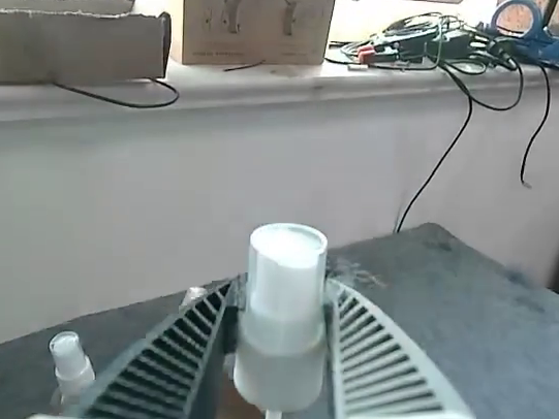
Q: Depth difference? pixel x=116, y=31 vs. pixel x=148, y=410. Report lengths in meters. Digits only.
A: 0.264
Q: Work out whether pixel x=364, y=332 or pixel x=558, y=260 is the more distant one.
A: pixel x=558, y=260
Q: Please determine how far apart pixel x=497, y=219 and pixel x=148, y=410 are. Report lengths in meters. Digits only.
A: 0.925
